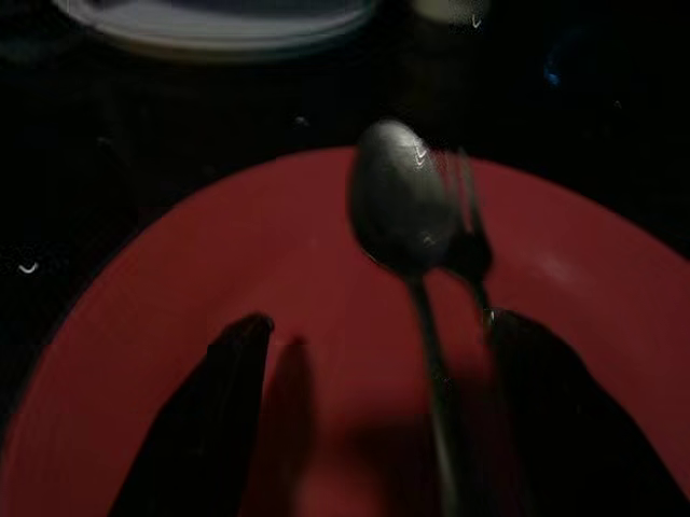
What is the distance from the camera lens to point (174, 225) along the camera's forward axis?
0.14 m

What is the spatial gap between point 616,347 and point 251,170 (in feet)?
0.43

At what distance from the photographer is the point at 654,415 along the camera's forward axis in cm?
12.0

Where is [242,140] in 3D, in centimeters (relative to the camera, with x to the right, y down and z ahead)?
(-4.8, -5.3, 19.7)

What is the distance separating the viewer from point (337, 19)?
276mm

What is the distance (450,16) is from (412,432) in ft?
1.00

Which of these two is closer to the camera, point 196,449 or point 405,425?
point 196,449

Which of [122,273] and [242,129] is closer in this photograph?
[122,273]

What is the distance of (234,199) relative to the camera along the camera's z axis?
5.80 inches

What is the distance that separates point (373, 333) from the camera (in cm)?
13.3

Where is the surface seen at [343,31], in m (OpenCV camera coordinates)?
(-0.003, -0.139, 0.269)

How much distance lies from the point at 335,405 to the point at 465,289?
56 millimetres

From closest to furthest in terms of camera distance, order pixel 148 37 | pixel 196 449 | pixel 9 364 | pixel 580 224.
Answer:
pixel 196 449, pixel 9 364, pixel 580 224, pixel 148 37

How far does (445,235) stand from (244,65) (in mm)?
168

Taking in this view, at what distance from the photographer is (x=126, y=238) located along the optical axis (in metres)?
0.14

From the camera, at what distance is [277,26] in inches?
10.25

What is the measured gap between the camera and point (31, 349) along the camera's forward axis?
113 mm

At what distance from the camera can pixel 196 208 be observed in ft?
0.47

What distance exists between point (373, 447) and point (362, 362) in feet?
0.08

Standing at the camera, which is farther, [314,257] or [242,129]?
[242,129]

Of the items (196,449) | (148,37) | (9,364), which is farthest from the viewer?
(148,37)

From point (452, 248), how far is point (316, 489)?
0.275ft

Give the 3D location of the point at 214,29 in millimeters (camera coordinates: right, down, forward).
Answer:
(-77, -131, 250)
